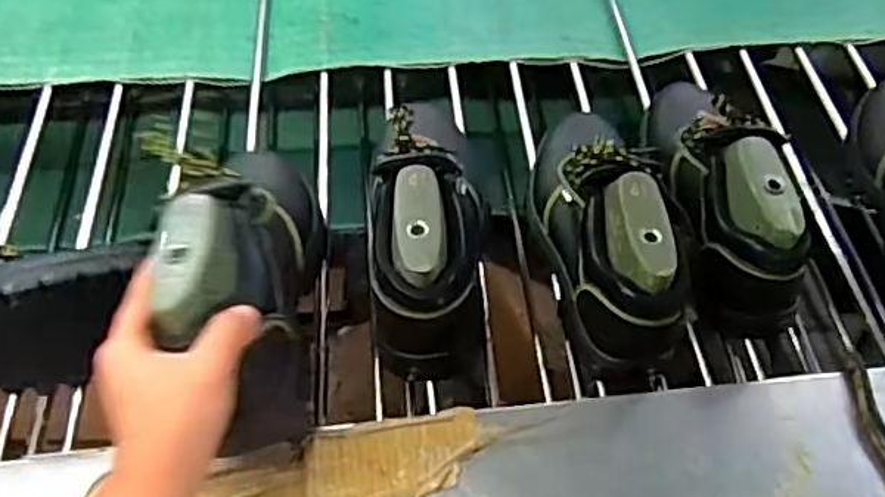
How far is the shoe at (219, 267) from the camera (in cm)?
60.1
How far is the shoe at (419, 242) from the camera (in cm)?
73.7
